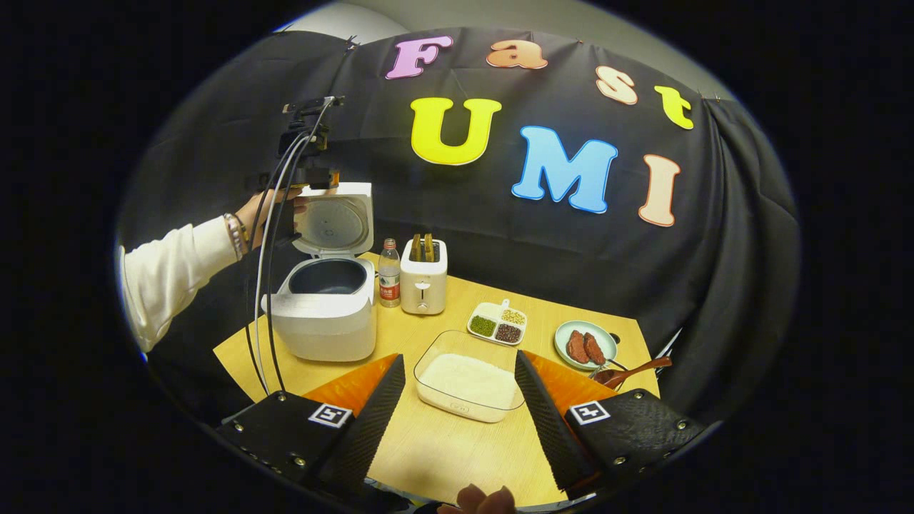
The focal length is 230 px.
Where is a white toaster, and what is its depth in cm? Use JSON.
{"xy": [423, 275], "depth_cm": 55.1}
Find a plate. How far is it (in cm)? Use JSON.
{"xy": [585, 327], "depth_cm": 59.1}
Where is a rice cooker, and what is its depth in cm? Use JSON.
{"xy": [325, 322], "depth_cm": 33.8}
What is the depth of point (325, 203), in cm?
45.8
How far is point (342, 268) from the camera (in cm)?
54.1
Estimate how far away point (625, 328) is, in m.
0.605
